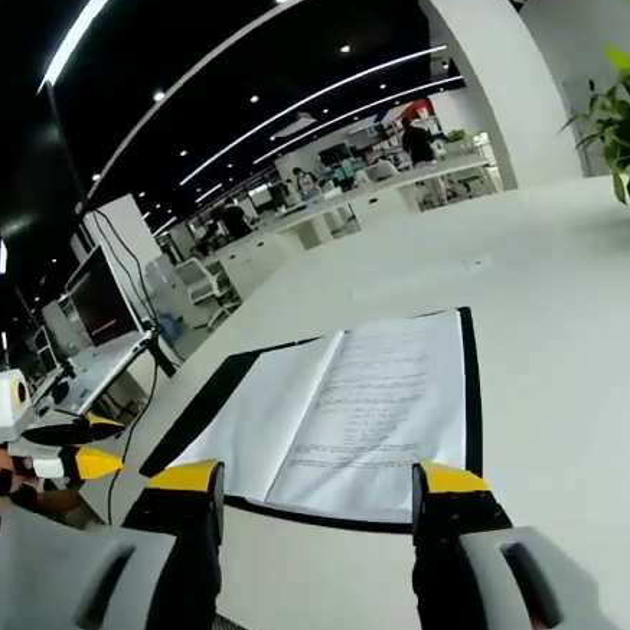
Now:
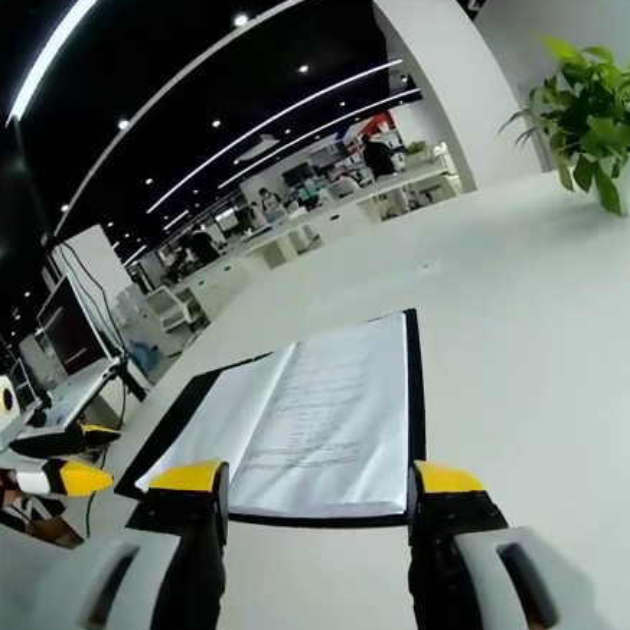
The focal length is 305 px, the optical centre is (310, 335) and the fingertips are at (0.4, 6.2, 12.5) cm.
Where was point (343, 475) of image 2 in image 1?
[401, 478]
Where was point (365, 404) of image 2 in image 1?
[423, 404]
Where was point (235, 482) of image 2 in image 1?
[279, 478]
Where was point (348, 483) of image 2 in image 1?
[407, 487]
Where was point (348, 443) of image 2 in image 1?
[405, 445]
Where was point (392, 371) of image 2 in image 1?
[450, 371]
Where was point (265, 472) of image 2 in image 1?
[315, 469]
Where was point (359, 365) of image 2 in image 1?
[415, 362]
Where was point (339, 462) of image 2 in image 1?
[397, 464]
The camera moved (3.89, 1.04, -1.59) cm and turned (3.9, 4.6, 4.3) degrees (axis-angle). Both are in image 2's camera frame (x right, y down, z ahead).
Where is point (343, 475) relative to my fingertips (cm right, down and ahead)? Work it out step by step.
Match in image 1: (401, 478)
Lens distortion: too large to triangulate
Depth ≈ 23.6 cm
Right of the camera ≈ 2.8 cm
Down from the camera ≈ 11.7 cm
From the fingertips = (right, down, depth) - fingertips = (2.8, 11.7, 23.6) - (0.4, 6.2, 12.5) = (2.4, 5.5, 11.1) cm
Between the fingers? no
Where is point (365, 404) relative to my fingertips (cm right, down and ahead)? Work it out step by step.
Match in image 1: (423, 404)
Lens distortion: too large to triangulate
Depth ≈ 30.5 cm
Right of the camera ≈ 5.7 cm
Down from the camera ≈ 7.1 cm
From the fingertips = (right, down, depth) - fingertips = (5.7, 7.1, 30.5) - (0.4, 6.2, 12.5) = (5.3, 0.9, 18.0) cm
Between the fingers? no
